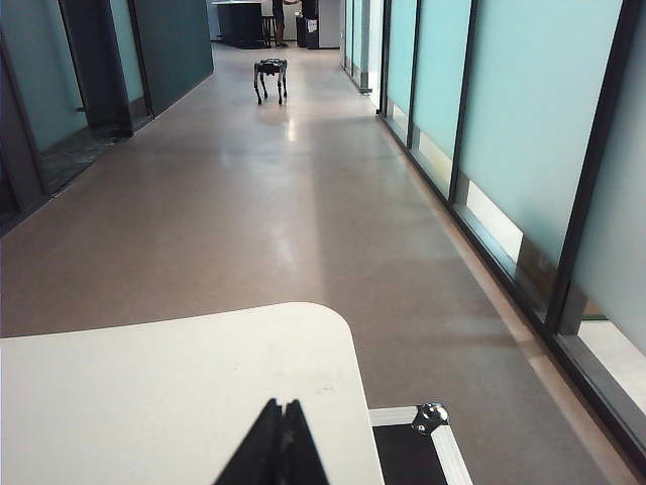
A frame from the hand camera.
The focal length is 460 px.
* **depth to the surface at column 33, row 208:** 2.46 metres.
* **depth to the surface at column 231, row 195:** 2.70 metres.
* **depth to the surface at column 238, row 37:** 7.92 metres.
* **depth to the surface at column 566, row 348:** 1.41 metres.
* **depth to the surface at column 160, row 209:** 2.51 metres.
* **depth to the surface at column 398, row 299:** 1.74 metres.
